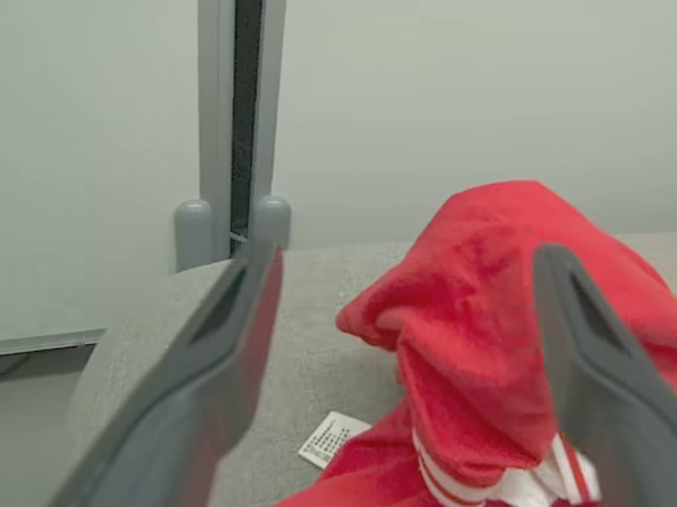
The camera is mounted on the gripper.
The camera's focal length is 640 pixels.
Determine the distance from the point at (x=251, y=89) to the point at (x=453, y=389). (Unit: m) 0.470 m
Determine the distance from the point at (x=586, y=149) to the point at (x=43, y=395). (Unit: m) 0.696 m
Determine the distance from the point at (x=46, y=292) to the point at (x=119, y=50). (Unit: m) 0.273 m
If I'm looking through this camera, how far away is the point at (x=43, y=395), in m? 0.759 m
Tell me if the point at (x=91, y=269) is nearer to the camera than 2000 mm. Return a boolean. true
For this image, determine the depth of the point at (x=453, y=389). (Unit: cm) 21.5 cm
